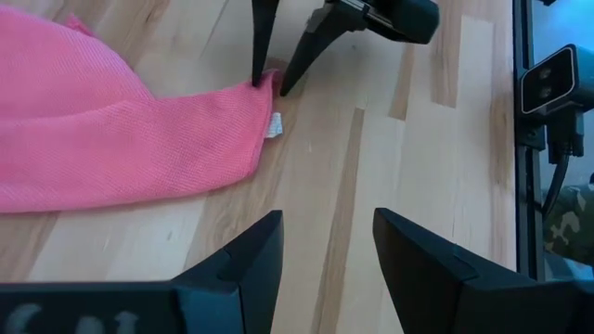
Please tell me the depth of the spot at [140, 126] as seen from the camera. (in centimeters)
About 20.2 centimetres.

I want to know how far the white tag near [276, 125] is from the camera. (in centimeters)
About 22.6 centimetres.

What's the depth of the spot at [163, 13] in this frame? (in centimeters)
Close to 25.5 centimetres.

what is distance of the spot at [395, 148] to the camera
(in centimeters)
I'd estimate 24.0 centimetres.

Looking at this photo, what's the depth of the spot at [508, 150]? (in centimeters)
It's 25.2 centimetres away.

The spot at [213, 118] — depth? (in centimeters)
Roughly 21.4 centimetres.

depth from camera for the spot at [502, 147]
(in centimeters)
It's roughly 25.2 centimetres from the lens.

Estimate depth: the spot at [541, 286]. (in centimeters)
4.1 centimetres from the camera.

